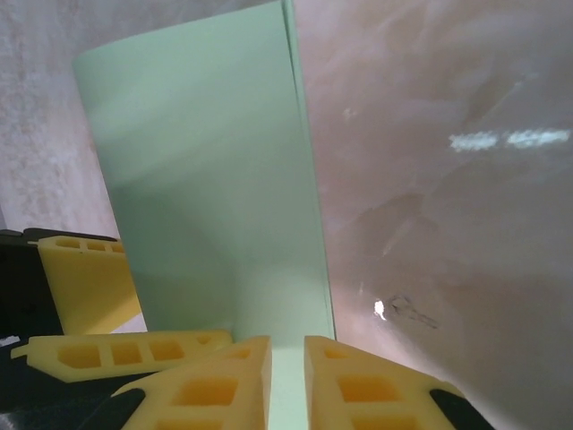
Query: What's the spatial distance between the surface at (17, 80) and the surface at (127, 373)? Measure in cm.
Result: 32.7 cm
Query: i need the depth for the surface at (17, 80)
Measure in cm.
Result: 30.1 cm
Query: How far apart, point to point, are the surface at (164, 207) and the surface at (493, 303)? Measure in cm.
Result: 9.9 cm
Query: What depth would a depth sensor at the camera report for the surface at (311, 262)? Measure in cm.
Result: 10.9 cm
Query: The surface at (343, 374) — depth? Measure in cm.
Result: 6.9 cm
